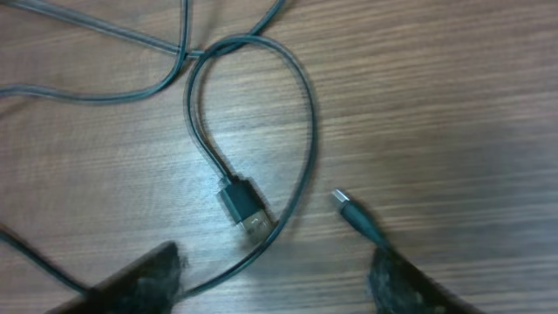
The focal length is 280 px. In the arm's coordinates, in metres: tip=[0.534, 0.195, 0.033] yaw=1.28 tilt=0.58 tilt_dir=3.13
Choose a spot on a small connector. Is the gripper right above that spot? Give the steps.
Small connector: pixel (242, 201)
Where the gripper would land: (292, 237)
Error right in the picture ≈ -0.022 m
Error up in the picture ≈ 0.017 m
Picture right, in the arm's axes = (cos(yaw), sin(yaw)) = (cos(1.28), sin(1.28)) = (0.287, 0.958)
Picture up, in the arm's axes = (-sin(yaw), cos(yaw)) = (-0.958, 0.287)
Move = error right × picture right + error up × picture up = -0.022 × (0.287, 0.958) + 0.017 × (-0.958, 0.287) = (-0.023, -0.016) m
Target = tip + move = (0.534, 0.195) + (-0.023, -0.016) = (0.511, 0.179) m
Distance to move = √((-0.023)² + (-0.016)²) = 0.028 m
Lined up (within 0.02 m)? 0.028 ≥ 0.02, so no
